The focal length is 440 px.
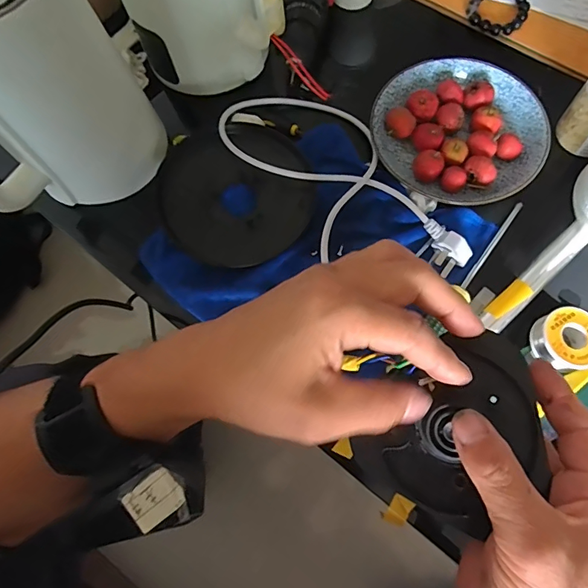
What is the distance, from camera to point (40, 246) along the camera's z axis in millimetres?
909

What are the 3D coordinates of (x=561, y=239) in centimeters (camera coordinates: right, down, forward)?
(26.3, -5.3, 41.4)

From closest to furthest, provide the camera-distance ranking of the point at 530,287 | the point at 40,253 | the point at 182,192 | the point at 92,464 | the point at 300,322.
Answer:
the point at 300,322 → the point at 92,464 → the point at 530,287 → the point at 182,192 → the point at 40,253

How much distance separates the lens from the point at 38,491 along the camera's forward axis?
0.246m

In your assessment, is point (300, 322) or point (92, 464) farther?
point (92, 464)

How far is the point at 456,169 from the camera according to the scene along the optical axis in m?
0.428

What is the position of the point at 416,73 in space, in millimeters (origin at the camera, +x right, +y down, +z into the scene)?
(135, -241, 464)

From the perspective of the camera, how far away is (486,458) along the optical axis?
20.6 centimetres

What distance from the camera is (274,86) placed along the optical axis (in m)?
0.533

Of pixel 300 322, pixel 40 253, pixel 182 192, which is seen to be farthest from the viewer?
pixel 40 253

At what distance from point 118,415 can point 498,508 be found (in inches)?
7.21

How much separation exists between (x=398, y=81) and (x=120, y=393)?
1.362 ft

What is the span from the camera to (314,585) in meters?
0.838

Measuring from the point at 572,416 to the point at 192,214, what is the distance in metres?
0.366

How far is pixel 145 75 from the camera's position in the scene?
20.62 inches

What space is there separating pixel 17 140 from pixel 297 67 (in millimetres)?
279

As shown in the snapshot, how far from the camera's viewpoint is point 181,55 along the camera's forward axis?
1.570 feet

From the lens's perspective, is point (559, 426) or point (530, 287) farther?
point (530, 287)

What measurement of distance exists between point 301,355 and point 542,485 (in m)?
0.158

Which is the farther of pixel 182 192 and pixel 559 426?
pixel 182 192

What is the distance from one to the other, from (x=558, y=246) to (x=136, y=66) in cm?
50.9

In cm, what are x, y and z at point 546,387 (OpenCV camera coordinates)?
(14.7, 5.4, 24.9)

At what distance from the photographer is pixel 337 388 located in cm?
20.8
